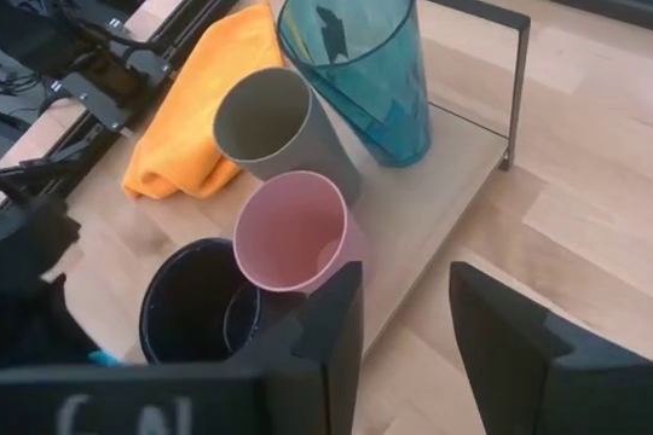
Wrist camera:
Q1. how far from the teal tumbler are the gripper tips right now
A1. ~219 mm.

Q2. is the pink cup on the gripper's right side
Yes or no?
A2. No.

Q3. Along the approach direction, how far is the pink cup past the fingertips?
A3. ~209 mm.

